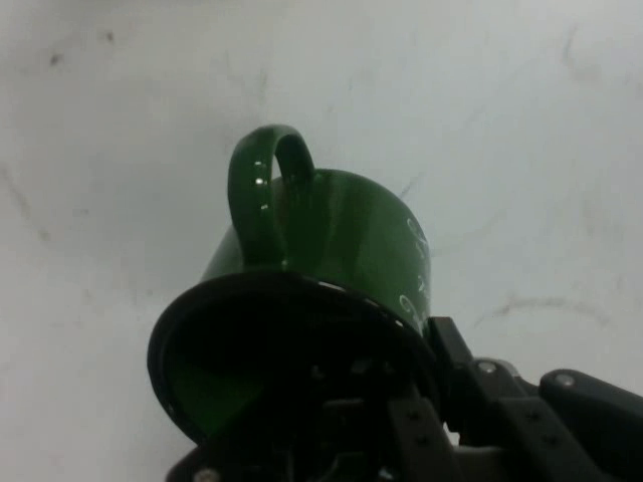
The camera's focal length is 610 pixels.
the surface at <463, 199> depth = 0.33 metres.
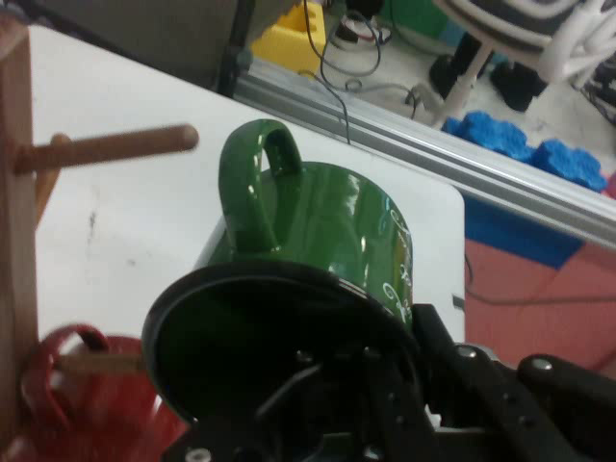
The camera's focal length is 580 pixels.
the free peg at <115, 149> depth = 0.19 metres.
